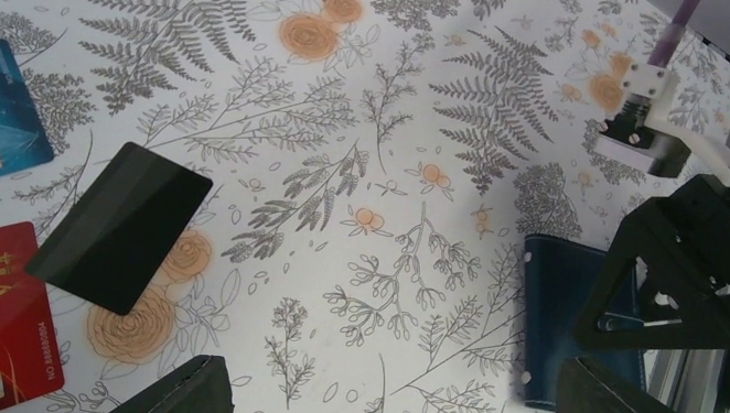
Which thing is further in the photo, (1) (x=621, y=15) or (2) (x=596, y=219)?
(1) (x=621, y=15)

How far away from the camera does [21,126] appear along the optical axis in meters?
0.263

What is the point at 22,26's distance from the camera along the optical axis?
287 millimetres

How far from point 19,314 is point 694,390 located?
387mm

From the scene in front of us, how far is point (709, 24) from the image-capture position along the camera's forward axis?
472mm

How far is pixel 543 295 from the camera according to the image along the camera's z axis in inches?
11.27

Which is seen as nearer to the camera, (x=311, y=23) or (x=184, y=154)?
(x=184, y=154)

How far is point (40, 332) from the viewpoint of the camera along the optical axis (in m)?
0.227

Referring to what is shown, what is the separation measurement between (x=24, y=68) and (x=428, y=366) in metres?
0.283

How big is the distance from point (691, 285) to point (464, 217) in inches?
5.46

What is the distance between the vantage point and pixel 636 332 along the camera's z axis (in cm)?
22.1

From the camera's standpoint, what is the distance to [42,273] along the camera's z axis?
9.34 inches

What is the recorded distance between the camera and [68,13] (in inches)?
11.72

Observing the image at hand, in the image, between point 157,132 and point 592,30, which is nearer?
point 157,132

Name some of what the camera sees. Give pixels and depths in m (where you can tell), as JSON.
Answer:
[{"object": "card holder", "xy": [568, 322]}, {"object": "black card", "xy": [121, 228], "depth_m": 0.254}]

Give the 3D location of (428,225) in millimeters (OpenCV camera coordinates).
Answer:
(40, 12, 300)

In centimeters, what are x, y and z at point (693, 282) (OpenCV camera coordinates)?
(13.8, 3.2, 19.2)

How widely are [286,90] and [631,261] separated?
8.85 inches
